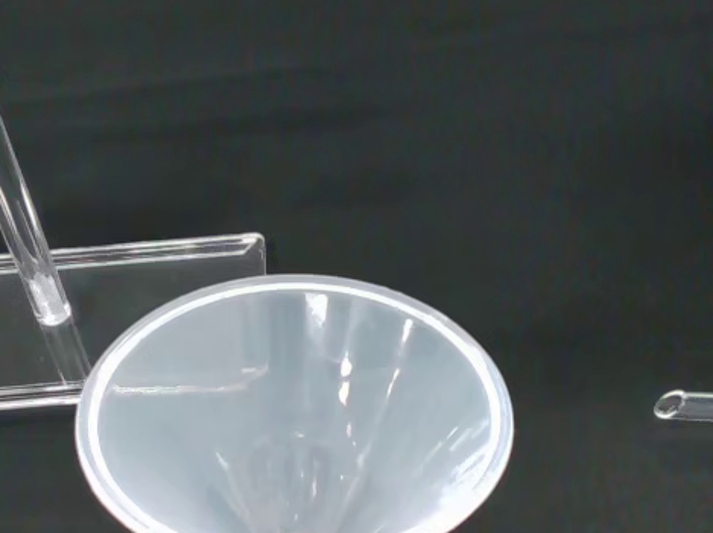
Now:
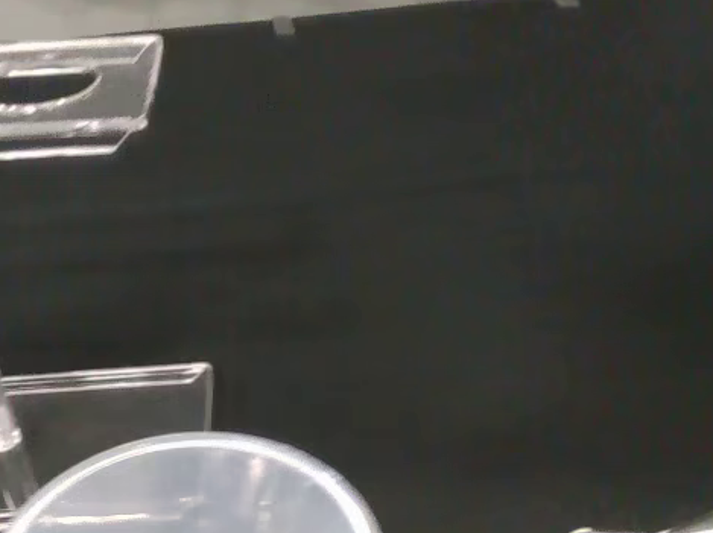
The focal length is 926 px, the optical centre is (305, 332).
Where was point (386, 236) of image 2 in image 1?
[443, 95]
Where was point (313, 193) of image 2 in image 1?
[361, 53]
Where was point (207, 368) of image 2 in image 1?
[259, 238]
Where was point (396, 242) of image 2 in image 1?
[453, 101]
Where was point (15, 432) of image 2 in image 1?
[66, 305]
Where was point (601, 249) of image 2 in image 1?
[677, 102]
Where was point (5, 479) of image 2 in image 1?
[58, 353]
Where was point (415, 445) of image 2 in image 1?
[487, 311]
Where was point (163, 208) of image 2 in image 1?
[200, 73]
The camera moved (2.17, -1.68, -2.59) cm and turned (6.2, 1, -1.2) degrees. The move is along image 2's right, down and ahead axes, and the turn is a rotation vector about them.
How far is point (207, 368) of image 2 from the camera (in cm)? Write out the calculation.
In image 1: (259, 238)
Lens distortion: small
With the camera's turn undone = (259, 238) rotated by (-6.2, -1, 1.2) degrees = (244, 337)
Shift in x = 244 - 207 = 37 px
Pixels from centre = 244 - 305 = -61 px
Depth = (focal length * move right - pixels from centre * move ahead) / shift = (926 * 2.17 - (-61) * (-2.59)) / 37 = (2009.42 - 157.99) / 37 = 1851.43 / 37 = 50.0 cm
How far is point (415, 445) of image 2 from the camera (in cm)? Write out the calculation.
In image 1: (487, 311)
Lens distortion: small
With the camera's turn undone = (487, 311) rotated by (-6.2, -1, 1.2) degrees = (470, 415)
Shift in x = 470 - 415 = 55 px
Pixels from centre = 470 - 305 = 165 px
Depth = (focal length * move right - pixels from centre * move ahead) / shift = (926 * 2.17 - 165 * (-2.59)) / 55 = (2009.42 - (-427.35)) / 55 = 2436.77 / 55 = 44.3 cm
